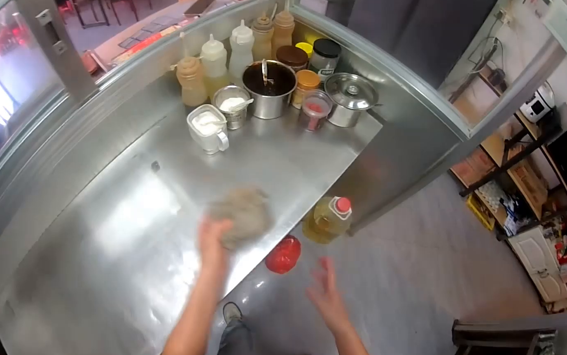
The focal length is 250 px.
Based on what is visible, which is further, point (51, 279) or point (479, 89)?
point (479, 89)

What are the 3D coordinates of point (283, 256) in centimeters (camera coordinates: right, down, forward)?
(0.1, 41.5, 128.8)

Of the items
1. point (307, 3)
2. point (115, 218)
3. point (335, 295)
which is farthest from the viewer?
point (307, 3)

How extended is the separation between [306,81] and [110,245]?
695mm

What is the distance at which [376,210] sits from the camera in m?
1.463

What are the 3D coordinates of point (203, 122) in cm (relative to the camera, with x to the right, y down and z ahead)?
(-21.0, -14.7, 63.8)

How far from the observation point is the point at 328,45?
2.176 ft

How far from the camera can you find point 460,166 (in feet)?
5.111

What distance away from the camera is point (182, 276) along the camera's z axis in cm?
53.2

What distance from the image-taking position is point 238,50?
2.005ft

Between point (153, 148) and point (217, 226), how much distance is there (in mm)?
412

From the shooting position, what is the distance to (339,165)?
33.31 inches

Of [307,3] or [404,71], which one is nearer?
[404,71]

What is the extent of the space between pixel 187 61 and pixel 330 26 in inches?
17.14

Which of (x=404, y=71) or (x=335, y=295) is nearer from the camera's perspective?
(x=335, y=295)

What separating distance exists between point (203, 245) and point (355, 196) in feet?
3.738

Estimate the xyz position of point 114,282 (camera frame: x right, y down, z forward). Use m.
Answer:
(-0.412, 0.255, 0.478)

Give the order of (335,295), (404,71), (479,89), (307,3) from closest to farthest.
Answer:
(335,295)
(404,71)
(479,89)
(307,3)

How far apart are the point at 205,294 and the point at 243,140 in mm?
486

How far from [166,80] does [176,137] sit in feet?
0.574

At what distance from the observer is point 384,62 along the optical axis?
0.627m

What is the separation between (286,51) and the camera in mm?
729

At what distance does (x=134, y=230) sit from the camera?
0.543 metres
